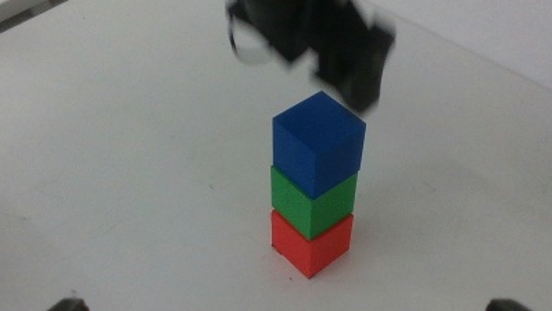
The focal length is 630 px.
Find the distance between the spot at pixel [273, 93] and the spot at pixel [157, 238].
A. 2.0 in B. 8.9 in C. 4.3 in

B. 8.9 in

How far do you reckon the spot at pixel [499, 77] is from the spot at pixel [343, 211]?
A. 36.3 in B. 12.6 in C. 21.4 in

B. 12.6 in

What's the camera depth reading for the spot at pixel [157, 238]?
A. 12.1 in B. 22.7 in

B. 22.7 in

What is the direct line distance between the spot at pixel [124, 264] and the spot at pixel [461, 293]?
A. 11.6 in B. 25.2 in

A. 11.6 in

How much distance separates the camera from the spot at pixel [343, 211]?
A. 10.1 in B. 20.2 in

B. 20.2 in

